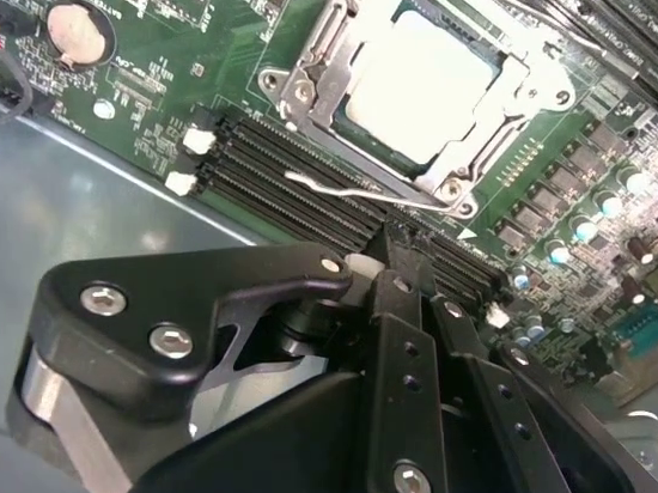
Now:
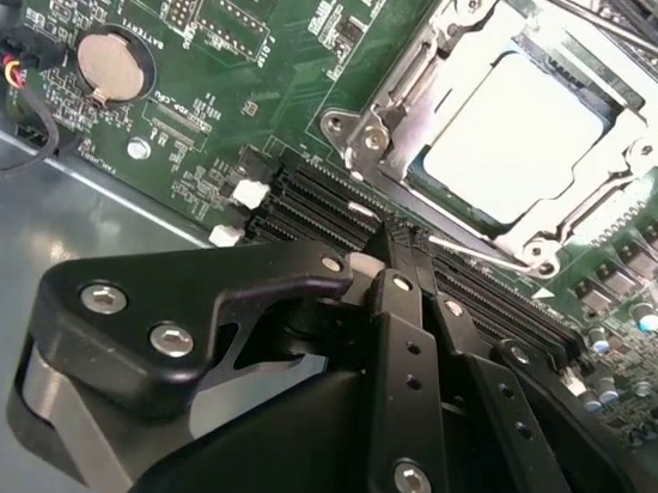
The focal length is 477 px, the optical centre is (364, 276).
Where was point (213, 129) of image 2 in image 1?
[167, 90]
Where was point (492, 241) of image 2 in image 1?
[413, 182]
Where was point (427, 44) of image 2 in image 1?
[338, 5]
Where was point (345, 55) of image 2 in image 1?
[274, 19]
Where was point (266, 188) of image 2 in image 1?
[212, 137]
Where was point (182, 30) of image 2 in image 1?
[136, 1]
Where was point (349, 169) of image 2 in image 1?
[284, 120]
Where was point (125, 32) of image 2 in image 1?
[87, 4]
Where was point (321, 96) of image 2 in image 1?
[256, 56]
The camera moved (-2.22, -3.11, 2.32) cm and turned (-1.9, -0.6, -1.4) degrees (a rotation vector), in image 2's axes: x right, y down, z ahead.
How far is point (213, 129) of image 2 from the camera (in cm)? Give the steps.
Same point in image 1: (167, 90)
Lens distortion: small
Without the rotation = (167, 90) rotated by (1.9, 0.6, 1.4) degrees = (175, 68)
Disparity in y = 68 - 129 = -61 px
Pixels from centre = 68 - 276 = -208 px
Depth = (focal length · move down - pixels from centre · move ahead) / disparity = (477 · (-3.11) - (-208) · 2.32) / (-61) = (-1483.47 - (-482.56)) / (-61) = -1000.91 / (-61) = 16.4 cm
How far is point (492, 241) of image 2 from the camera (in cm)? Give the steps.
Same point in image 1: (413, 182)
Lens distortion: small
Without the rotation = (413, 182) rotated by (1.9, 0.6, 1.4) degrees = (421, 167)
Disparity in y = 167 - 241 = -74 px
Pixels from centre = 167 - 276 = -109 px
Depth = (focal length · move down - pixels from centre · move ahead) / disparity = (477 · (-3.11) - (-109) · 2.32) / (-74) = (-1483.47 - (-252.88)) / (-74) = -1230.59 / (-74) = 16.6 cm
